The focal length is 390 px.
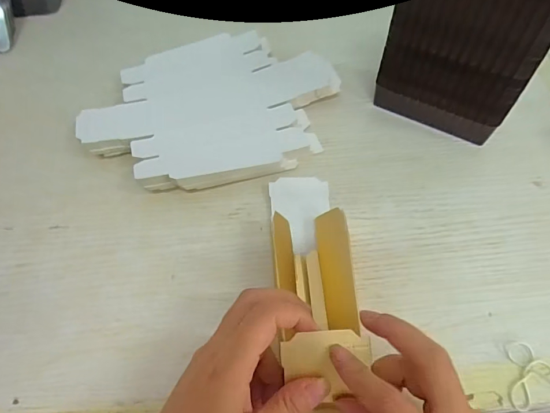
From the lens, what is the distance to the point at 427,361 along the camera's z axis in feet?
0.66

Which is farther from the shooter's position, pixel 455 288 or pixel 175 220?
pixel 175 220

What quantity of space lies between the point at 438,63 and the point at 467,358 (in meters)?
0.23

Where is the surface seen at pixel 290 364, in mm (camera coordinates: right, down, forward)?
(9, 92, 227)

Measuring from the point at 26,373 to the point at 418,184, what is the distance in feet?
1.12

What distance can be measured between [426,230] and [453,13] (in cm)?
16.5

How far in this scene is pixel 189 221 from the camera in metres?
0.33

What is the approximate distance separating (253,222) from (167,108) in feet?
0.50

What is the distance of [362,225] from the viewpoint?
1.074ft

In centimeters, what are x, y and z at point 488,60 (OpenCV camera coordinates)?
(16.2, -11.1, 31.0)

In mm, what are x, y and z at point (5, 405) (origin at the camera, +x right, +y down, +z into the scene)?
(-182, 134, 249)

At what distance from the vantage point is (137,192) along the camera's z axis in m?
0.34

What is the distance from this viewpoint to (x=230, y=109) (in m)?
0.38

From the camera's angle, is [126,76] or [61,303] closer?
[61,303]

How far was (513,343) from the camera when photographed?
0.903 feet

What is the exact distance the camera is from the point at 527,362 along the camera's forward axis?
26.7cm

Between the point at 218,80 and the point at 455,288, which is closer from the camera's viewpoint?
the point at 455,288

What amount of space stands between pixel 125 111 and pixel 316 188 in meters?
0.20

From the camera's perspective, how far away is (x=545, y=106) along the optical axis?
39.8 cm

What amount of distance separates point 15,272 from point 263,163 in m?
0.23

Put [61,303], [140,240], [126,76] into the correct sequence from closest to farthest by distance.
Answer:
[61,303]
[140,240]
[126,76]

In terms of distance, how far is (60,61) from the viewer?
438 mm

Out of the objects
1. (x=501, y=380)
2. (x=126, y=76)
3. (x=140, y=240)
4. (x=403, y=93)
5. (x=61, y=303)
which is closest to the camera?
(x=501, y=380)
